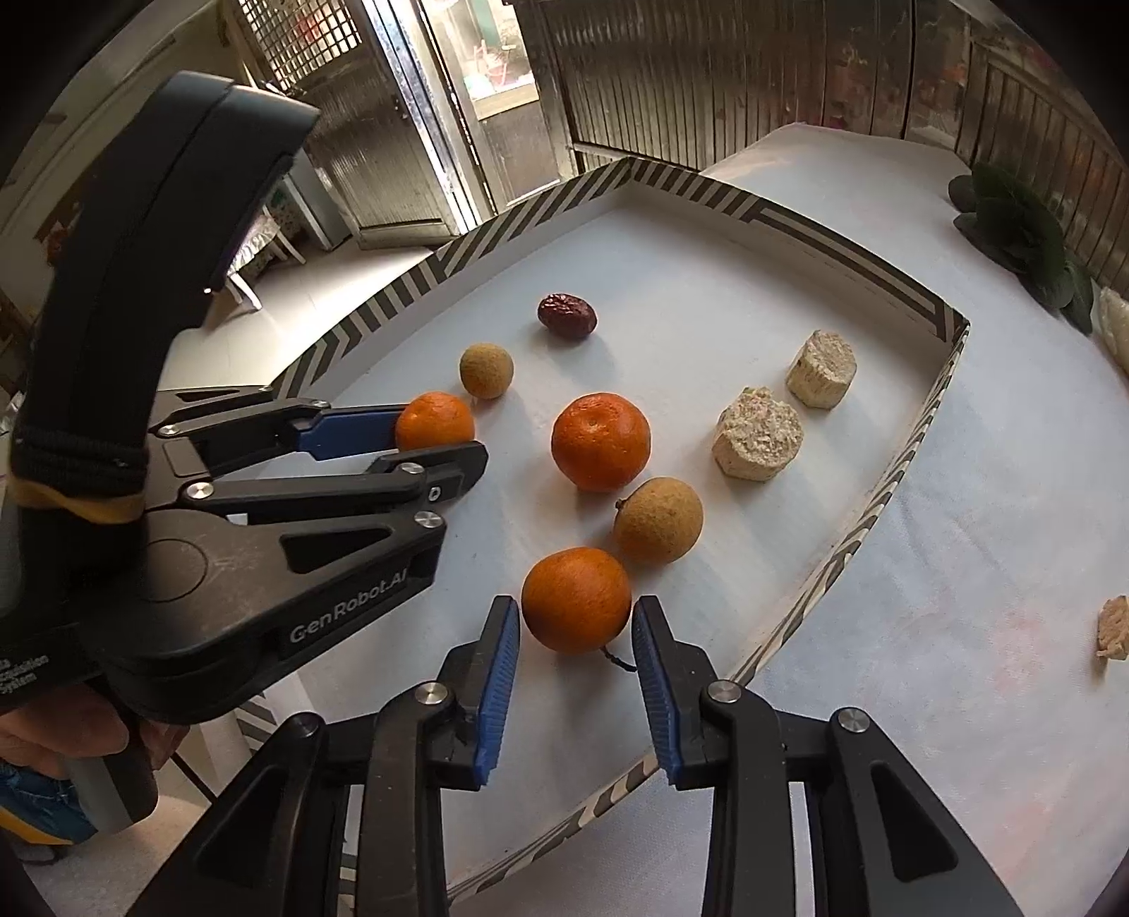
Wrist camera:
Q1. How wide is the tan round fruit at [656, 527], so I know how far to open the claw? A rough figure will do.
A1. Just about 27 millimeters.

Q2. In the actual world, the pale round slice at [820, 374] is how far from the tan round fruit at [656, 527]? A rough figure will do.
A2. Roughly 92 millimeters.

